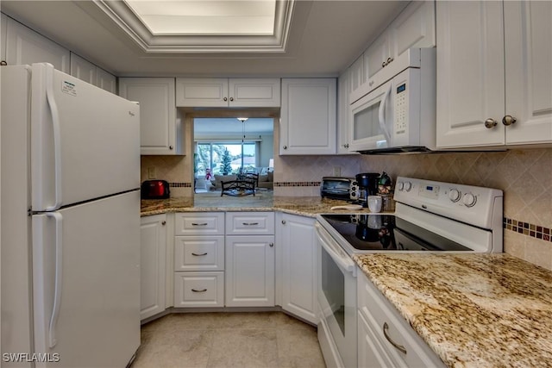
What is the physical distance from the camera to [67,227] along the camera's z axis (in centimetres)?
112

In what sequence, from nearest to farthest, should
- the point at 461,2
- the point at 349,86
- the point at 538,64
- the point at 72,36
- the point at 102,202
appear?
the point at 538,64 < the point at 461,2 < the point at 102,202 < the point at 72,36 < the point at 349,86

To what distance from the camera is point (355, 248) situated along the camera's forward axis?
46.4 inches

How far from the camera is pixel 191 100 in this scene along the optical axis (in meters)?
2.53

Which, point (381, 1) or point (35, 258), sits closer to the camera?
point (35, 258)

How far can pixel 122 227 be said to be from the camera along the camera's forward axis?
154cm

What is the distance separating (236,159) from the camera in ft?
32.6

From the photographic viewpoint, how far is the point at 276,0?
153cm

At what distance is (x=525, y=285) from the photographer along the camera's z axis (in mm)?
830

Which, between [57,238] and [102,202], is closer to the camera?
[57,238]

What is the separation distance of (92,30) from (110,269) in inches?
55.2

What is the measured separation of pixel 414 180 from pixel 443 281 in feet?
3.11

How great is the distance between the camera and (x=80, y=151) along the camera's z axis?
118cm

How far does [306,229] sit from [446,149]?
1.13 metres

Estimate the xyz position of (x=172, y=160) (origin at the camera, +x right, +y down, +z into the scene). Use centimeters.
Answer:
(-105, -23, 287)

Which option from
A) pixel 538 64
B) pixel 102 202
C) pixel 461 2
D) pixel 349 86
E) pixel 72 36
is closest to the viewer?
pixel 538 64

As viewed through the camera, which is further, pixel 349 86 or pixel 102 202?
pixel 349 86

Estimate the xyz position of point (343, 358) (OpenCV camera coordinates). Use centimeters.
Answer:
(31, 80, 130)

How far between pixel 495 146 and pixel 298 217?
4.38 ft

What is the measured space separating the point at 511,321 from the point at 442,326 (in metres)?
0.16

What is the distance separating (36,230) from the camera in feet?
3.35

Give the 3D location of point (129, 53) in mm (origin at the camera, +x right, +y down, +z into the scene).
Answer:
(-1054, -939, 2049)

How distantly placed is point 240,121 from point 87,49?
5739 millimetres
